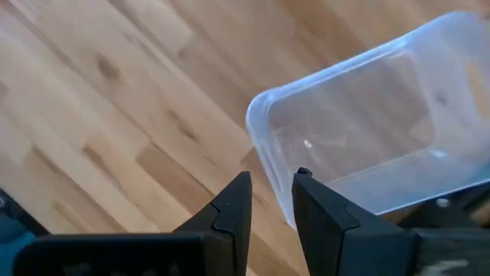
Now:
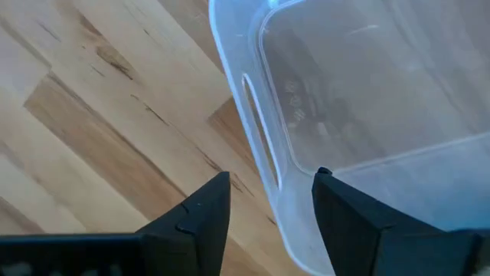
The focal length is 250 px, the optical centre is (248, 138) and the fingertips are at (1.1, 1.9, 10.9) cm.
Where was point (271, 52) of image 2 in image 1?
[274, 123]
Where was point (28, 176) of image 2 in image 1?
[132, 203]
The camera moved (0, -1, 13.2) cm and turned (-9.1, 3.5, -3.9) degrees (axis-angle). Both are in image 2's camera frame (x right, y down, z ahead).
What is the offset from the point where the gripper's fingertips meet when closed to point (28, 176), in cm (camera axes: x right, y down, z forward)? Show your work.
Match in image 1: (132, 203)
Lens distortion: small
Corrected for the turn = (132, 203) rotated by (9.1, -3.5, 3.9) degrees = (113, 155)
Disparity in x = 113 - 28 = 85 px
Pixels from centre = 113 - 248 = -135 px
Depth = (focal length * move right - pixels from centre * move ahead) / disparity = (250 * 0 - (-135) * 13.2) / 85 = (0 - (-1782)) / 85 = 1782 / 85 = 21.0 cm
Right of the camera ≈ -18.8 cm
Down from the camera ≈ 3.2 cm
Offset = (right, down, depth) - fingertips = (-18.8, 3.2, 21.0) - (1.1, 1.9, 10.9) = (-19.9, 1.3, 10.1) cm
Between the fingers? no
